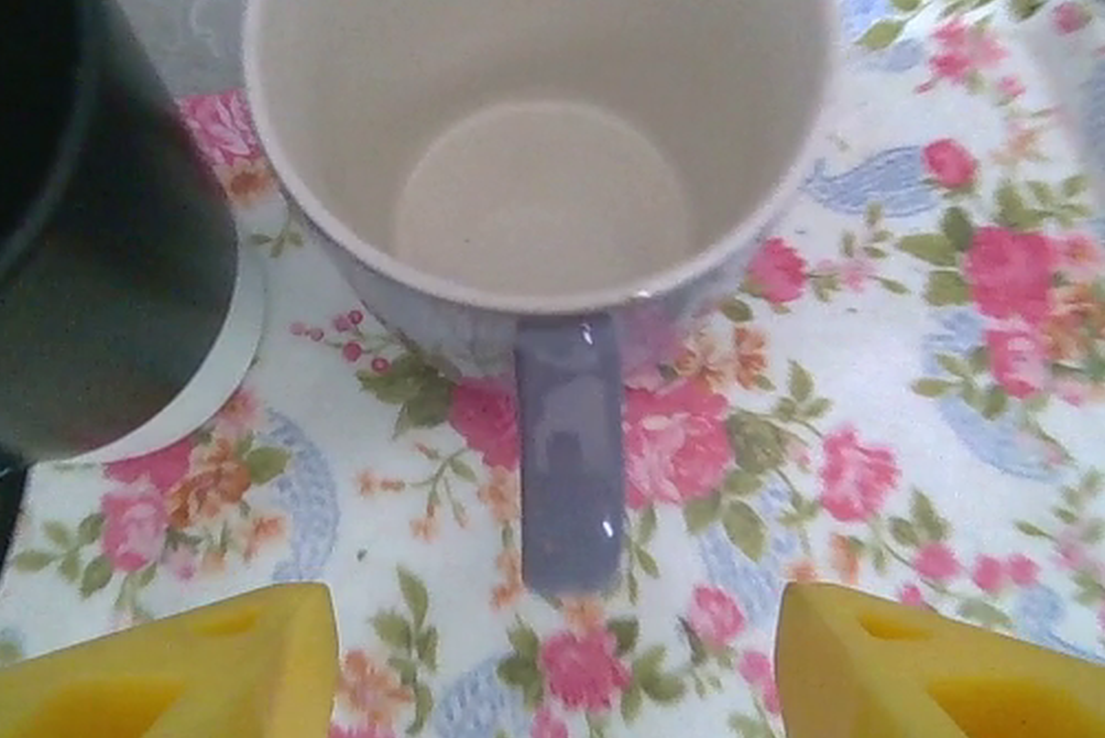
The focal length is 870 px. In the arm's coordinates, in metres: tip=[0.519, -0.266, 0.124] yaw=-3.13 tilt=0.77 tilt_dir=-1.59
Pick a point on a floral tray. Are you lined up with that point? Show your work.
Floral tray: pixel (956, 404)
Spot straight below the gripper: (541, 617)
Gap right in the picture ≈ 0.095 m
Gap up in the picture ≈ 0.046 m
Picture right, in the arm's axes = (cos(yaw), sin(yaw)) = (cos(-3.13), sin(-3.13)) = (-1.000, -0.012)
Picture up, in the arm's axes = (-sin(yaw), cos(yaw)) = (0.012, -1.000)
Move = gap right · picture right + gap up · picture up = 0.095 · (-1.000, -0.012) + 0.046 · (0.012, -1.000) = (-0.094, -0.047) m
New position = tip + move = (0.519, -0.266) + (-0.094, -0.047) = (0.425, -0.313) m
Distance to move = √((-0.094)² + (-0.047)²) = 0.105 m
Lined up (within 0.02 m)? 0.105 ≥ 0.02, so no
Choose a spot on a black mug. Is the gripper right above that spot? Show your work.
Black mug: pixel (40, 285)
Spot straight below the gripper: (541, 617)
Gap right in the picture ≈ -0.062 m
Gap up in the picture ≈ 0.039 m
Picture right, in the arm's axes = (cos(yaw), sin(yaw)) = (cos(-3.13), sin(-3.13)) = (-1.000, -0.012)
Picture up, in the arm's axes = (-sin(yaw), cos(yaw)) = (0.012, -1.000)
Move = gap right · picture right + gap up · picture up = -0.062 · (-1.000, -0.012) + 0.039 · (0.012, -1.000) = (0.062, -0.038) m
New position = tip + move = (0.519, -0.266) + (0.062, -0.038) = (0.581, -0.304) m
Distance to move = √(0.062² + (-0.038)²) = 0.073 m
Lined up (within 0.02 m)? 0.073 ≥ 0.02, so no
